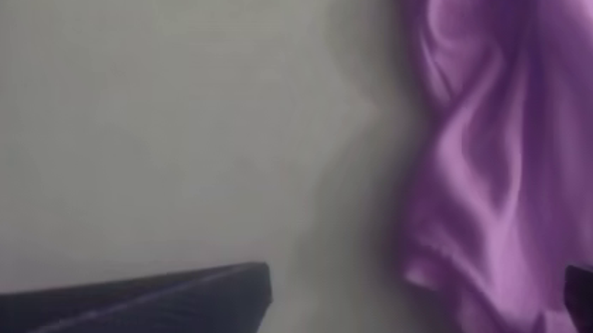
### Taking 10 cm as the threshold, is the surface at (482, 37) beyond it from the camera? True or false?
True

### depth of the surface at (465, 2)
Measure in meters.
Estimated at 0.188 m.

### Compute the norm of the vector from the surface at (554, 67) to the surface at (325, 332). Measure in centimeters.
About 14.5 cm.

